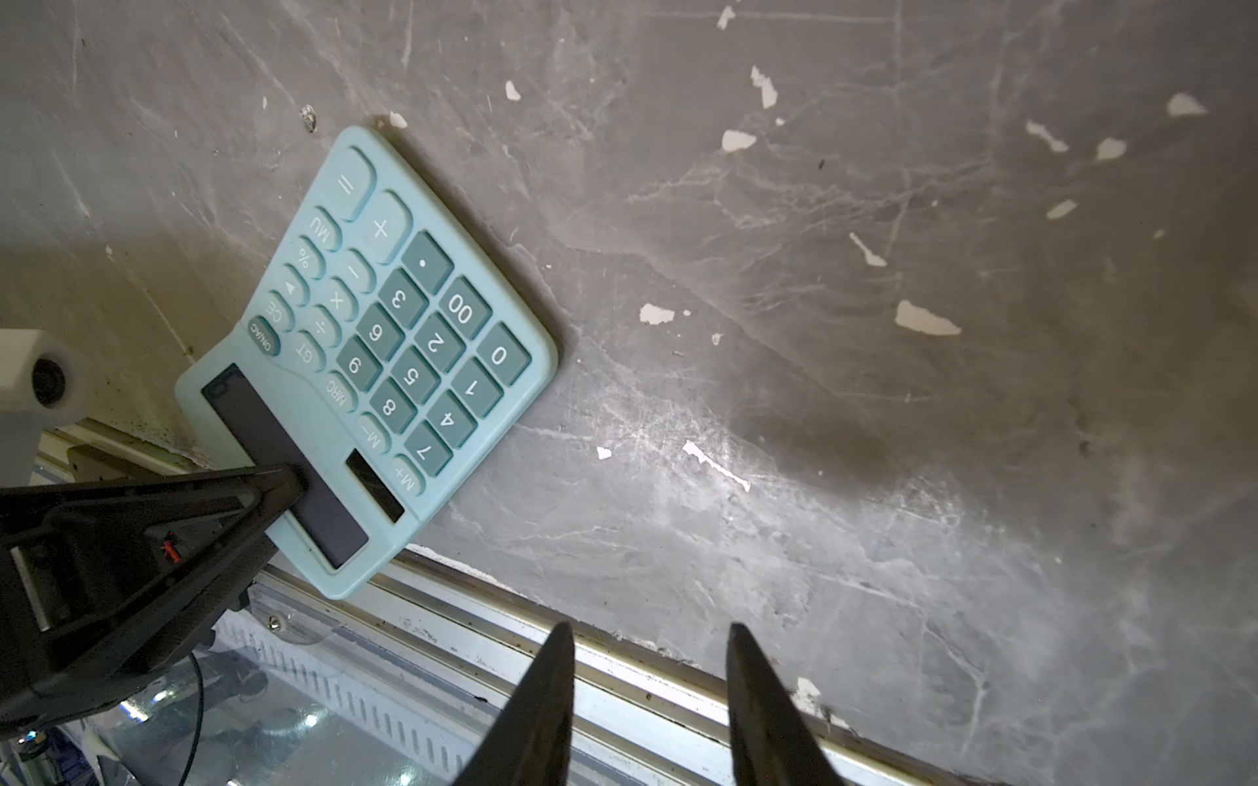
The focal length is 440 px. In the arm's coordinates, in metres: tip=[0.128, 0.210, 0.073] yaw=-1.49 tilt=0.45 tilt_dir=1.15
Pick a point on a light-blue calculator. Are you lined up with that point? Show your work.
Light-blue calculator: at (386, 355)
Where the gripper would land: (721, 496)
Gap right in the picture ≈ -0.131 m
Gap up in the picture ≈ 0.042 m
Picture right, in the arm's axes = (cos(yaw), sin(yaw)) = (cos(-1.49), sin(-1.49)) = (0.081, -0.997)
Picture up, in the arm's axes = (-sin(yaw), cos(yaw)) = (0.997, 0.081)
Move = gap right × picture right + gap up × picture up = -0.131 × (0.081, -0.997) + 0.042 × (0.997, 0.081) = (0.031, 0.134) m
New position = tip + move = (0.128, 0.210) + (0.031, 0.134) = (0.159, 0.344) m
Length of the move = √(0.031² + 0.134²) = 0.138 m
Lined up (within 0.02 m)? 0.138 ≥ 0.02, so no
